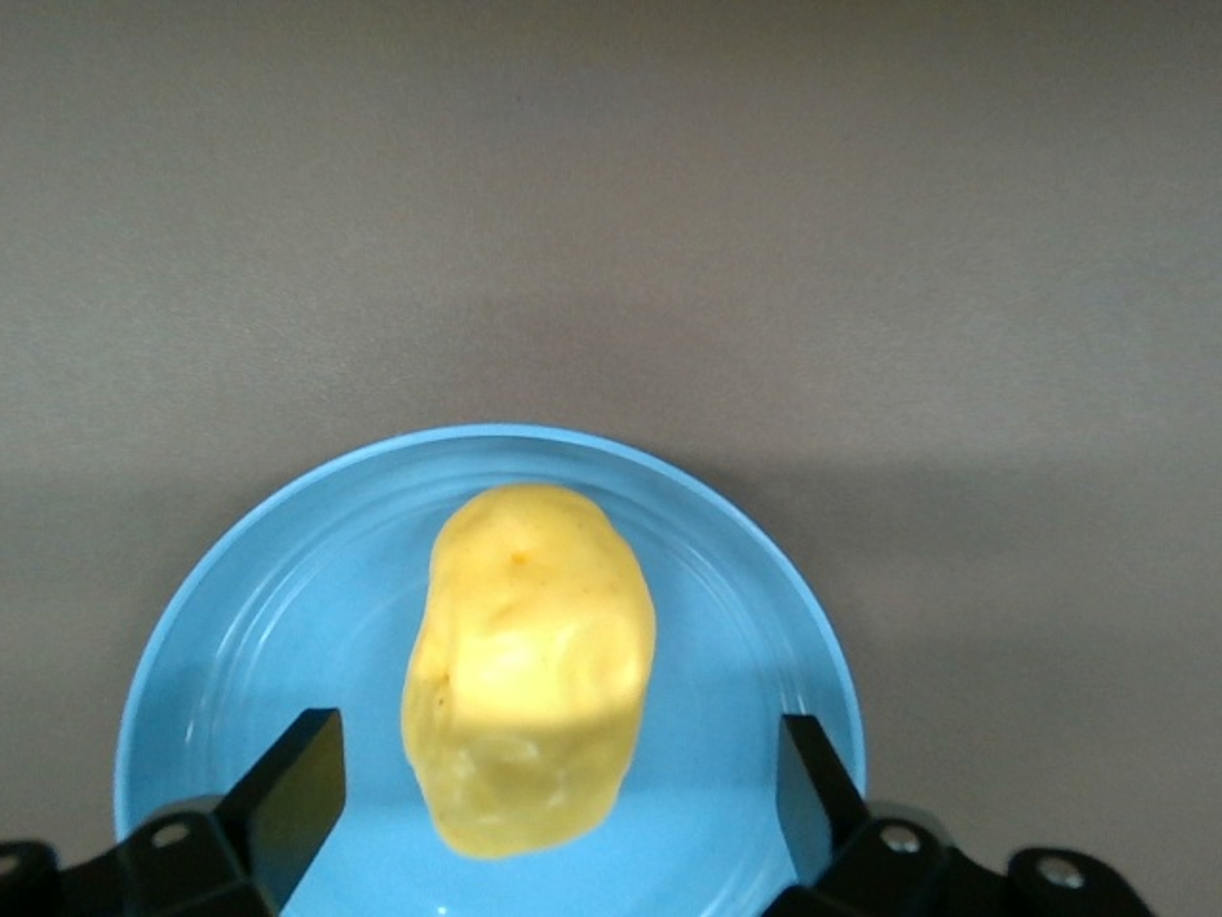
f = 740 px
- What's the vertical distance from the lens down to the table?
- ~219 mm
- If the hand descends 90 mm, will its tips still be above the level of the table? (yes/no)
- no
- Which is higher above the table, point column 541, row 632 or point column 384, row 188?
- point column 541, row 632
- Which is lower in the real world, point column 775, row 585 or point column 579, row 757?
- point column 775, row 585
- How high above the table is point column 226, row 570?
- ~20 mm
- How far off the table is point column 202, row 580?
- ~23 mm
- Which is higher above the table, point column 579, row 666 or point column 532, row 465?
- point column 579, row 666
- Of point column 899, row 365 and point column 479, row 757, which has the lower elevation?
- point column 899, row 365
